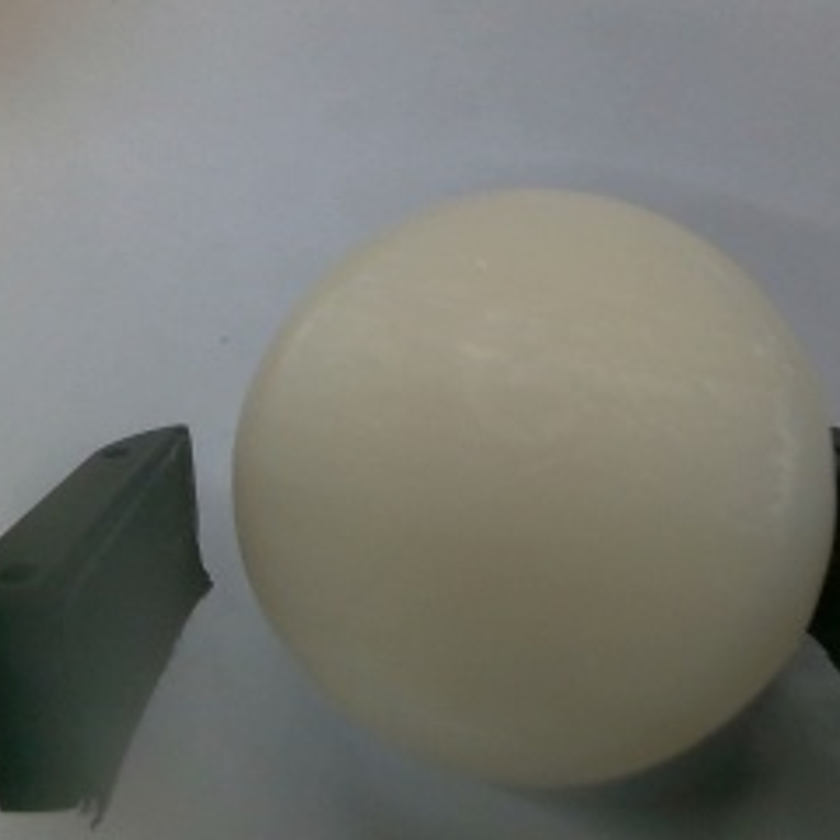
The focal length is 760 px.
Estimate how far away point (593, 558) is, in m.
0.067
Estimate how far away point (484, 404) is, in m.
0.069
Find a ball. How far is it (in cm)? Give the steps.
Pixel: (533, 481)
Edge pixels: (365, 245), (711, 729)
Span in pixels = sqrt((711 - 365)**2 + (729 - 245)**2) = 595 px
Real span ~ 5.6 cm
Distance = focal length * real span / span in pixels = 760 * 5.6 / 595 = 7.2 cm
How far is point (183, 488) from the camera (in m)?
0.092
